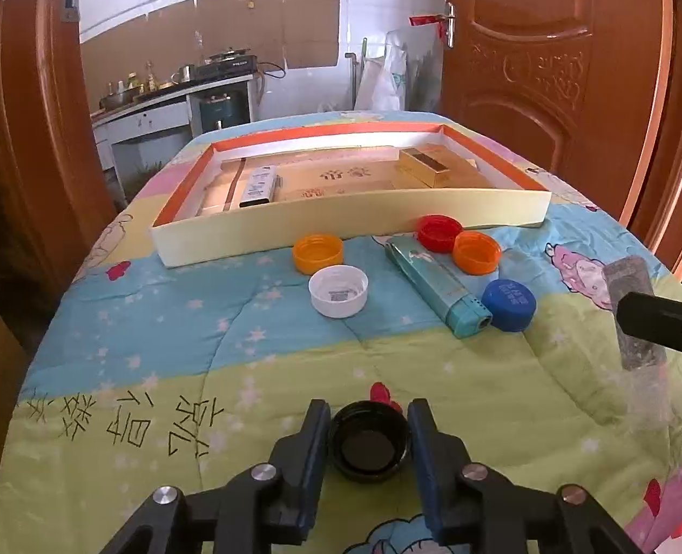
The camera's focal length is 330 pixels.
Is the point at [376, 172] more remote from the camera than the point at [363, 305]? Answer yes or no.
Yes
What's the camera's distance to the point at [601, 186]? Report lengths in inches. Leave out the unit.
19.5
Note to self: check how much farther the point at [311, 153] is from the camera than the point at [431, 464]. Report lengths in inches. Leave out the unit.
12.2
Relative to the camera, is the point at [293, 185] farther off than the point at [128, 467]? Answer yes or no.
Yes
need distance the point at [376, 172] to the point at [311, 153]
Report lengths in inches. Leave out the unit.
4.4
